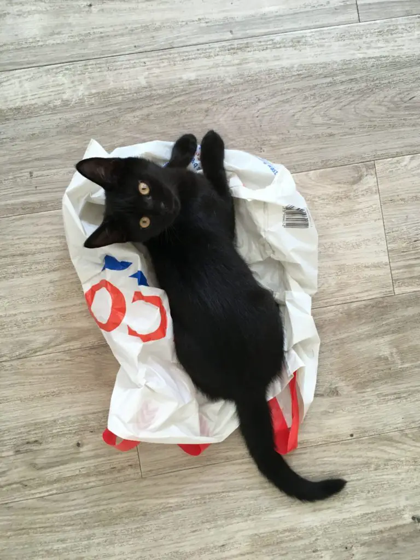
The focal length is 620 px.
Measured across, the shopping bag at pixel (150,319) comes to 0.398 meters.
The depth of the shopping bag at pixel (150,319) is 0.812 meters.
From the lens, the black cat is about 0.775 meters away.
